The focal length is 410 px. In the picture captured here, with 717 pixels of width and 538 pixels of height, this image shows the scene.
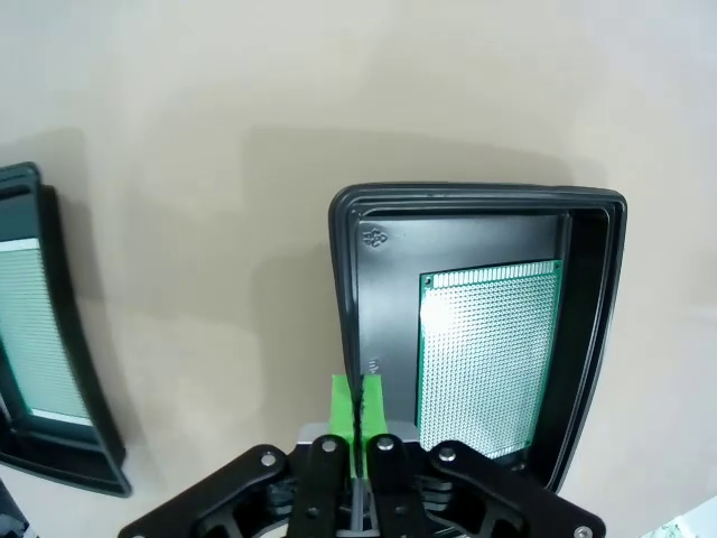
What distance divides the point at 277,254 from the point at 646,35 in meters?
0.24

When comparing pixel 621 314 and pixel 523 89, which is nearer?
pixel 523 89

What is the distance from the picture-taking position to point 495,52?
16.2cm

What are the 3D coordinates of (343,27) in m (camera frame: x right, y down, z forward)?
(-0.007, -0.109, 0.155)

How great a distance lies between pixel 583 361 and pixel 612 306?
2.9 cm

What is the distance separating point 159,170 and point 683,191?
0.956 ft

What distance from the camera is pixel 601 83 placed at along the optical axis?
16.7 centimetres

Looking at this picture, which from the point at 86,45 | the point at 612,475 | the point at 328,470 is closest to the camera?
the point at 328,470

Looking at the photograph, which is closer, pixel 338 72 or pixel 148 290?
pixel 338 72

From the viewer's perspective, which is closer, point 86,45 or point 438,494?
point 438,494

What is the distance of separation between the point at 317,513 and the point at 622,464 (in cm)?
29.1

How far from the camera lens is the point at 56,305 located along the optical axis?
154 mm

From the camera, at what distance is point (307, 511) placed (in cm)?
8.0

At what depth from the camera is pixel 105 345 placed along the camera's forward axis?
19.0 centimetres

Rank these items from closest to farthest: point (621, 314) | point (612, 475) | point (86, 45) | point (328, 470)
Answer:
point (328, 470) < point (86, 45) < point (621, 314) < point (612, 475)

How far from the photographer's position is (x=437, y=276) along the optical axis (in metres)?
0.16

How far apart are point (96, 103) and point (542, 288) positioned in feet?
0.75

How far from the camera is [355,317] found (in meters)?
0.13

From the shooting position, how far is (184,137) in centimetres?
16.4

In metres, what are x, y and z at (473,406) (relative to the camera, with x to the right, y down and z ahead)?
(0.055, 0.064, 0.184)

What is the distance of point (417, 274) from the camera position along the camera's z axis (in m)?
0.16

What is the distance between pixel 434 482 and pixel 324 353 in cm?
11.1

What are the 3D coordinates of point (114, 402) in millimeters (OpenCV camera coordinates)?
(-145, 76, 201)
